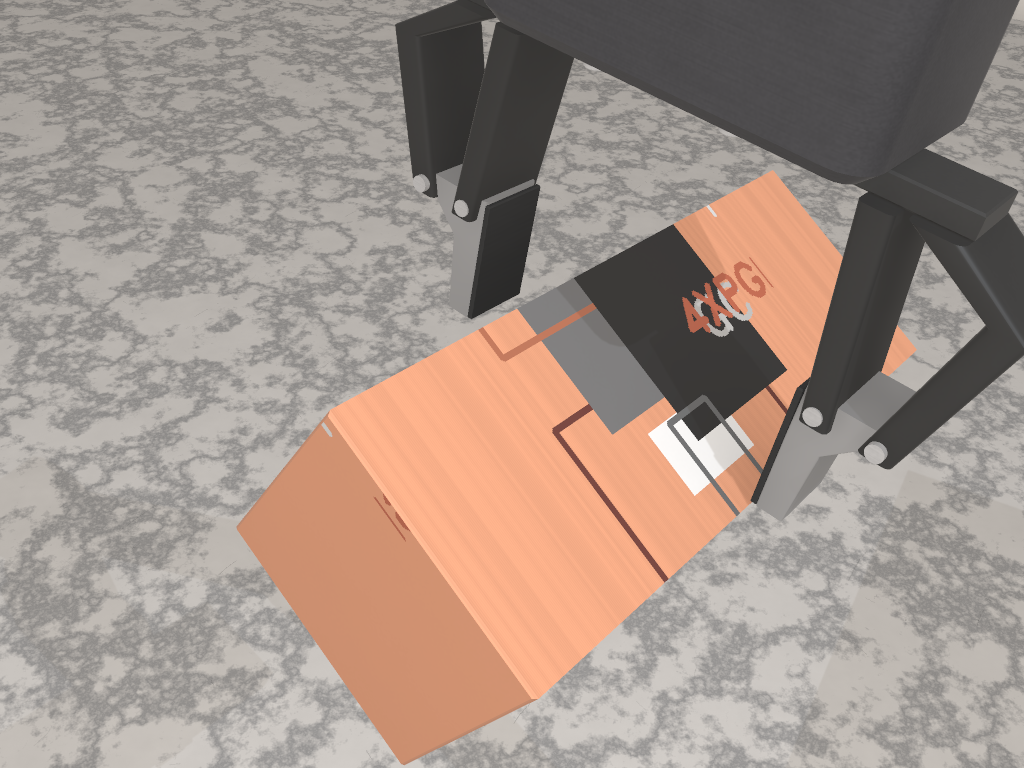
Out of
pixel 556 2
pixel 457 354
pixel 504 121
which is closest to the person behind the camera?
pixel 556 2

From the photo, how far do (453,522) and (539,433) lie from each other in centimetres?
3.3

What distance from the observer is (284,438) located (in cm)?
148.5

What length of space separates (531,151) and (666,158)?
2032mm

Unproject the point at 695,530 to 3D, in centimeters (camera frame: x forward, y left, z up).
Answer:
(25.1, -4.2, -3.4)

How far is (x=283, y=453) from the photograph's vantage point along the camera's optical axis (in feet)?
4.789

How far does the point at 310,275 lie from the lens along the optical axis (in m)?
1.823

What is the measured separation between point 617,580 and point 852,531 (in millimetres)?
1235

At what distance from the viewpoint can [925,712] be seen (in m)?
1.172

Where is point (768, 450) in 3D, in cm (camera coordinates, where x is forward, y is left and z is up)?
(27.6, -6.4, -1.7)

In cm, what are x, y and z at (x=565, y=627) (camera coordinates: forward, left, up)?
(22.2, -1.1, -4.9)

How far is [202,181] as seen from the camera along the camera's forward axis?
6.807 feet

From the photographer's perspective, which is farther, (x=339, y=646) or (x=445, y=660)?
(x=339, y=646)

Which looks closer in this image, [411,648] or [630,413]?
[411,648]

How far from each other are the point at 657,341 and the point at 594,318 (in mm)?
19

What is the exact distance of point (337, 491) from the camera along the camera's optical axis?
228 mm

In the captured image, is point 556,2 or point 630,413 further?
point 630,413

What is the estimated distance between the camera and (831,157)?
19.5cm

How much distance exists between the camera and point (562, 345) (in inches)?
10.16

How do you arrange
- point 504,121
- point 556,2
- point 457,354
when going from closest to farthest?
point 556,2 → point 457,354 → point 504,121

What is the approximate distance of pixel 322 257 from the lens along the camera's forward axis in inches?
73.67

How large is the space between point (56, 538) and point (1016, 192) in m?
1.298

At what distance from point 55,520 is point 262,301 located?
1.749 ft
